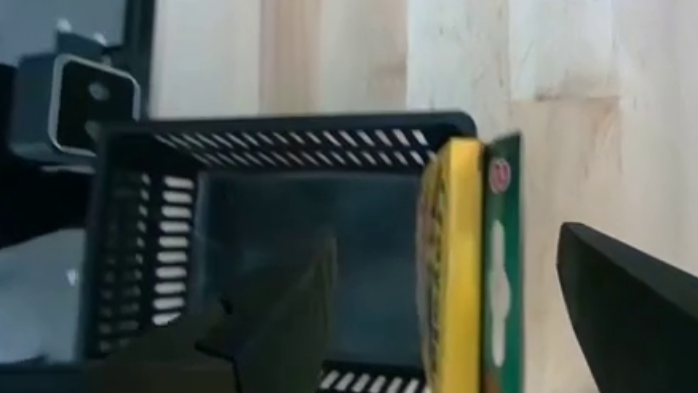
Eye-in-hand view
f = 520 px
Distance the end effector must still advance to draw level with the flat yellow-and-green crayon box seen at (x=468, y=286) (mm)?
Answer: ~10 mm
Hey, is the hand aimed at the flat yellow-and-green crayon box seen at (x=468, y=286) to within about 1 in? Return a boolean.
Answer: true
